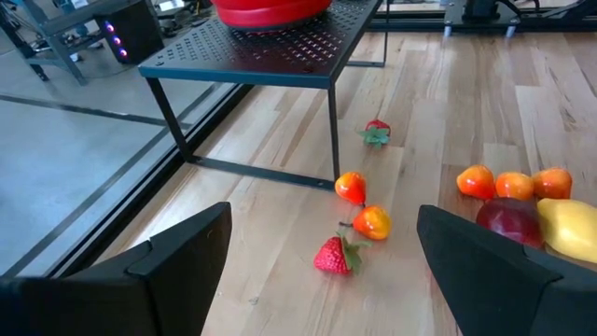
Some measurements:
1. What is the distance between the strawberry near column 335, row 254 and the surface at column 131, row 240, measured point to point?
a. 22 centimeters
b. 13 centimeters
a
2. Give me the direct distance from the surface at column 337, row 245 to the surface at column 414, row 118.
a. 25 centimeters
b. 15 centimeters
c. 40 centimeters
a
3. How far off is the strawberry near column 335, row 254 from whoever took this picture?
a. 25 centimeters
b. 50 centimeters
a
4. How far off is the surface at column 414, row 118 from whoever took this picture?
a. 42 centimeters
b. 20 centimeters
c. 14 centimeters
d. 29 centimeters
a
5. What depth does the camera see the surface at column 450, row 109 at?
a. 42 centimeters
b. 19 centimeters
a
6. Which lies at the greater depth: the surface at column 146, row 188 or the surface at column 495, row 59?
a. the surface at column 146, row 188
b. the surface at column 495, row 59
b
